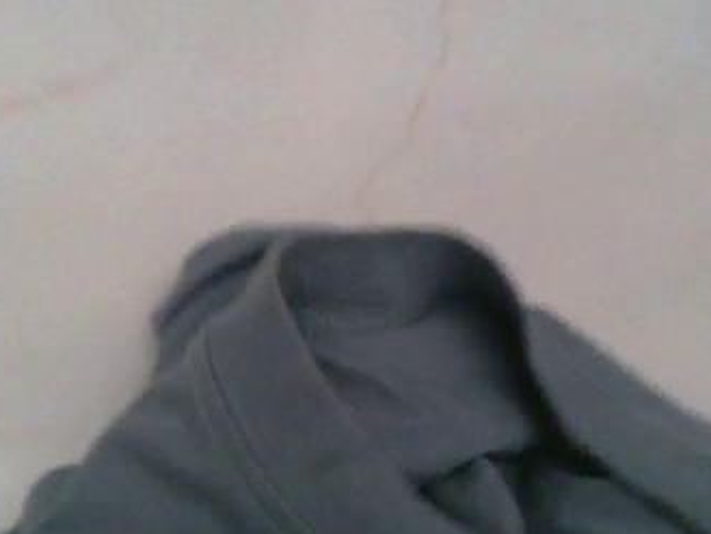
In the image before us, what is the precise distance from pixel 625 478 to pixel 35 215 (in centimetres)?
20.3

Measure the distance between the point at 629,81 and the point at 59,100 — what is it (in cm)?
25.7

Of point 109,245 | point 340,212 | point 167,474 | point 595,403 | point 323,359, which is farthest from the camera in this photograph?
point 340,212

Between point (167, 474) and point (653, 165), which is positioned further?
point (653, 165)

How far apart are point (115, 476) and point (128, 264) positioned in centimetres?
9.7

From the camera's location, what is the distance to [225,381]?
8.09 inches

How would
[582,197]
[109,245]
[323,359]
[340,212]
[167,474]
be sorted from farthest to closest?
[582,197], [340,212], [109,245], [323,359], [167,474]

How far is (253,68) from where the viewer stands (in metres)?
0.335

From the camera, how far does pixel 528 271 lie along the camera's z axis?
13.24 inches

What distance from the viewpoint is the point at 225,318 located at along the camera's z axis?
21.6cm

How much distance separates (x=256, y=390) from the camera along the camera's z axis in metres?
0.204

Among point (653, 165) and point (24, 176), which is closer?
point (24, 176)

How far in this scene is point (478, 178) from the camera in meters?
0.349

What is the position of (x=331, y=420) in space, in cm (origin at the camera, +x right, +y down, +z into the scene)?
(-0.6, 3.7, 20.3)

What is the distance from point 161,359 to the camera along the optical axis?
264mm

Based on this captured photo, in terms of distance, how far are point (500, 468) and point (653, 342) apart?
0.126 m

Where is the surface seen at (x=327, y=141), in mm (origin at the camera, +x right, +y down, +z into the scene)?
(-11, -47, 332)

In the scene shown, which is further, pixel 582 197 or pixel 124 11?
pixel 582 197

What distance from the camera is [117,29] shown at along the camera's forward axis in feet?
1.057

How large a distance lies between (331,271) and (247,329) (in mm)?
38

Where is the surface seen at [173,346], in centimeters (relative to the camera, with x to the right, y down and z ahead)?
(-5.6, 2.5, 26.1)

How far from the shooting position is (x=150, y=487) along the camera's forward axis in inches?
7.84
